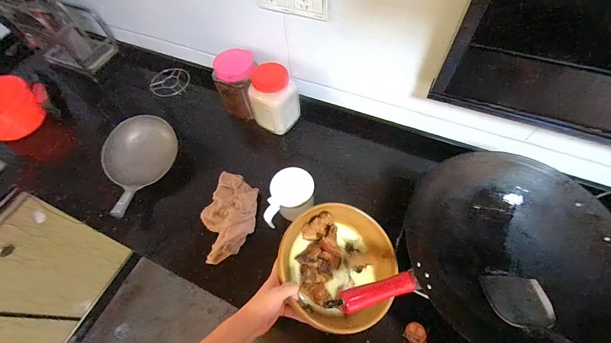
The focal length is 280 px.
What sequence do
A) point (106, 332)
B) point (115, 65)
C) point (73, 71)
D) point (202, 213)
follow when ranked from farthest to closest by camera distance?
point (106, 332)
point (115, 65)
point (73, 71)
point (202, 213)

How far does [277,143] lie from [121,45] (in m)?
0.716

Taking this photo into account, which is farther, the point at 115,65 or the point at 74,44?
the point at 115,65

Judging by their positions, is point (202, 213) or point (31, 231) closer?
point (202, 213)

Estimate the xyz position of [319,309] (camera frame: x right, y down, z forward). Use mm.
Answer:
(24, 243, 499)

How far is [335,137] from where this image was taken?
834mm

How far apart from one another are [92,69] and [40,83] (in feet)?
0.510

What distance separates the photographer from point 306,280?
0.508 meters

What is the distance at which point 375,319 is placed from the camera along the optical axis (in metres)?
0.489

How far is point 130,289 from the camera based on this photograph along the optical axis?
139.2 cm

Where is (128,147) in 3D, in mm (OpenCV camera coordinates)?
(-486, -66, 775)

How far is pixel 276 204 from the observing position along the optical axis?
0.619 metres

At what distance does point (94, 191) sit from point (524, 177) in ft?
4.343

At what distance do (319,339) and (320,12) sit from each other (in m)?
1.232

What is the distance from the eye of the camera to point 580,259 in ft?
1.692

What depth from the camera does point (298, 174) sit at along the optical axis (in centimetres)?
64.0

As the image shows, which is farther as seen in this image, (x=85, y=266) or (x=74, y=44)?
(x=85, y=266)

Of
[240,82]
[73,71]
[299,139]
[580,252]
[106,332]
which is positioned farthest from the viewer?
[106,332]

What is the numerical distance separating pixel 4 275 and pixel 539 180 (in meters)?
1.481

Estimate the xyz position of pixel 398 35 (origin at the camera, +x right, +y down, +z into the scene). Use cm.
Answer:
(20.6, -30.1, 62.2)

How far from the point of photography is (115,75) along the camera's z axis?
1.079m

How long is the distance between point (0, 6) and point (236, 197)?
3.064ft

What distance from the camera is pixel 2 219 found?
812 millimetres
